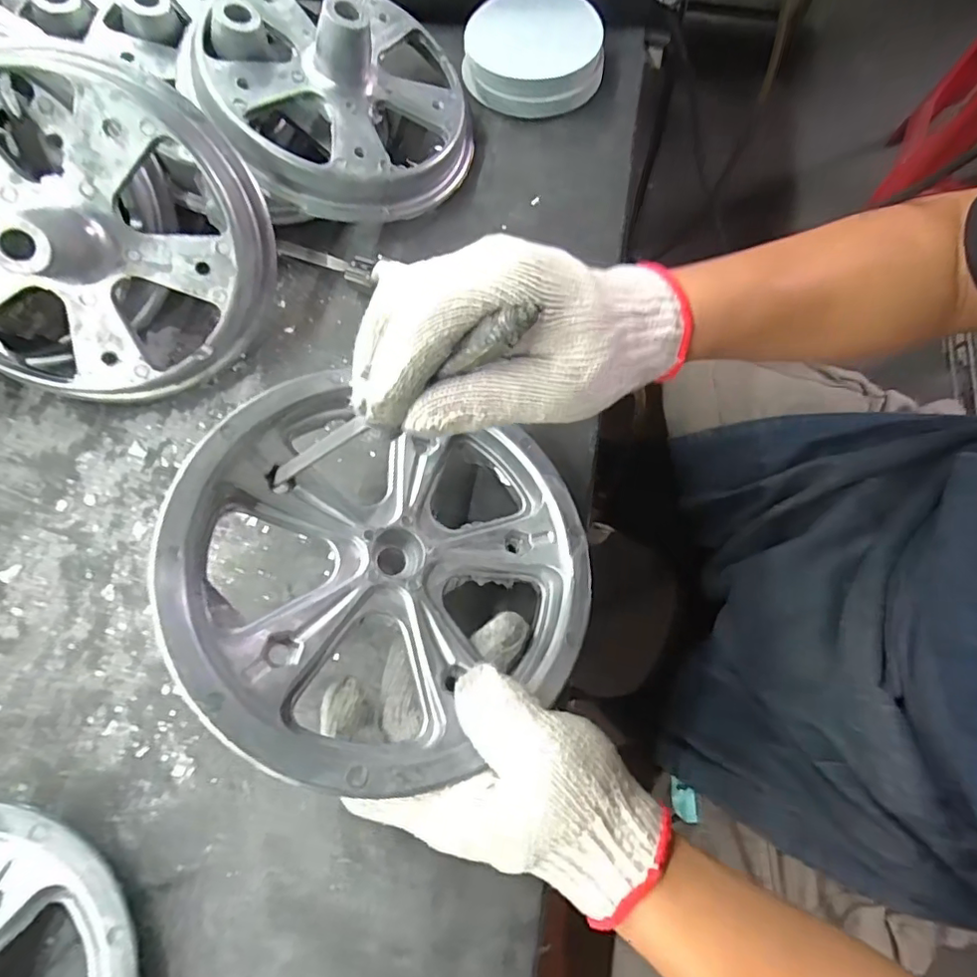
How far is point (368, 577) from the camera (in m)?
0.276
